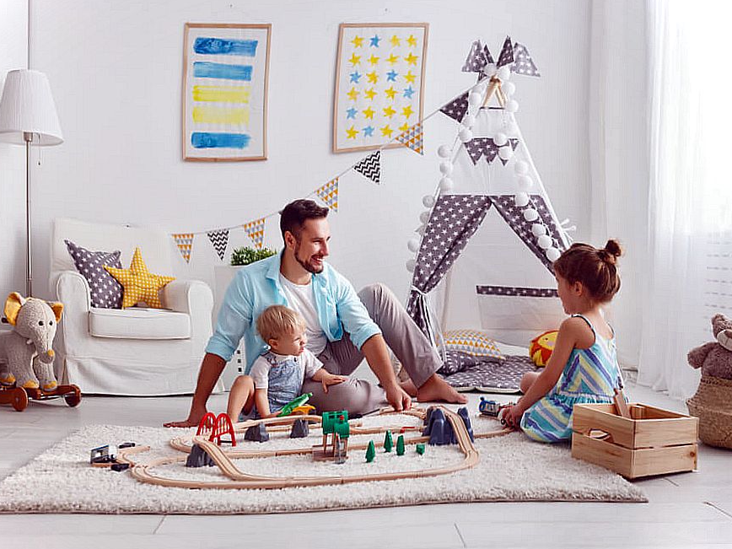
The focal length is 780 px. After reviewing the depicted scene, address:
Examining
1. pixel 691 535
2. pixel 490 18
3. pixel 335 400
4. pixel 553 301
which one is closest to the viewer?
pixel 691 535

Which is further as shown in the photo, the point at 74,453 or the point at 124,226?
the point at 124,226

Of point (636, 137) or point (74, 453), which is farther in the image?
point (636, 137)

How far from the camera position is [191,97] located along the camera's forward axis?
159 inches

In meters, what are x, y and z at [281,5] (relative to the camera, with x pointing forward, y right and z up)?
(4.11, -0.45, 1.42)

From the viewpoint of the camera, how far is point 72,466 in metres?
1.78

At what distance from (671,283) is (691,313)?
0.21 meters

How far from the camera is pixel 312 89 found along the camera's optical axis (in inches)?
163

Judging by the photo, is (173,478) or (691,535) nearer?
(691,535)

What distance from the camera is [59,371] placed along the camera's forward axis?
303 cm

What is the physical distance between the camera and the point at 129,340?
3.05 meters

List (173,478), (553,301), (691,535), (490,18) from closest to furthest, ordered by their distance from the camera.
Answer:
(691,535) < (173,478) < (553,301) < (490,18)

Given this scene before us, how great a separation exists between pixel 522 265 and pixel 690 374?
944 mm

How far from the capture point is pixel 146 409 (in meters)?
2.74

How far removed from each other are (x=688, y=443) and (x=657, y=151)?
1829mm

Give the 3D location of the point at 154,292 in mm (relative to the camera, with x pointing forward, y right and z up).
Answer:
(3360, -912, -76)

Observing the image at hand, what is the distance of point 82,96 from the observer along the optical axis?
3.96 metres

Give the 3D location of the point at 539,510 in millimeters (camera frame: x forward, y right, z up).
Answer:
(1516, 335, -457)

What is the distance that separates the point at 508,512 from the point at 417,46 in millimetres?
3171

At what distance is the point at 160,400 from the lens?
2975 mm

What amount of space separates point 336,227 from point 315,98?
69 cm

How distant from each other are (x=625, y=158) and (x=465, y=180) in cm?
91

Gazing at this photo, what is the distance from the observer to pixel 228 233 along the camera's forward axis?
3.86 m
